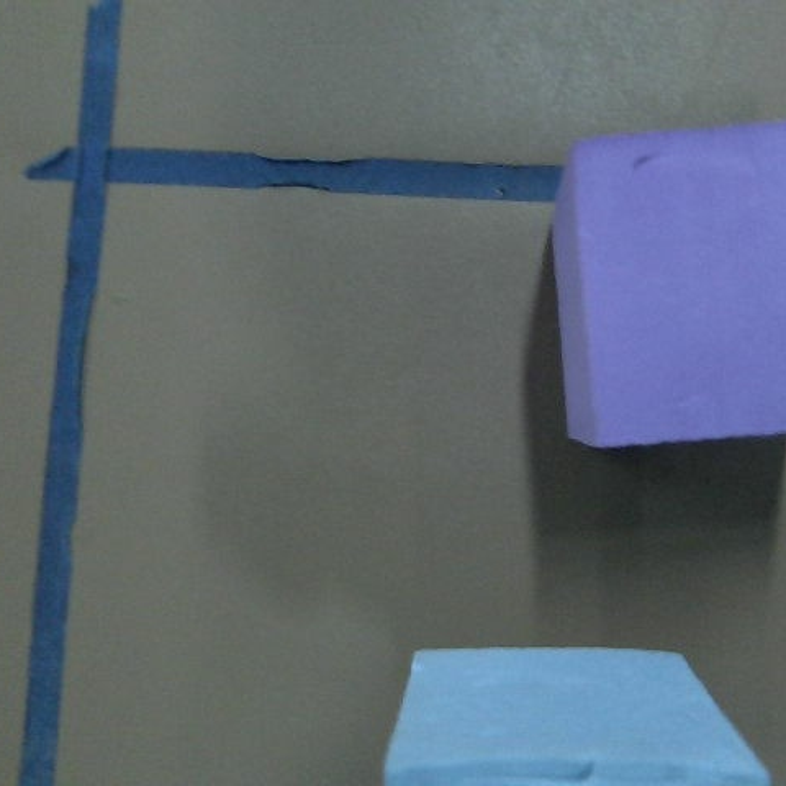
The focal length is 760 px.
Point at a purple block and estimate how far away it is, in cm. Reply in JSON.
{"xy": [729, 266], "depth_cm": 14.2}
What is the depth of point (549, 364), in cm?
20.2
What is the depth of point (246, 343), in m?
0.204
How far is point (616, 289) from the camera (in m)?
0.143
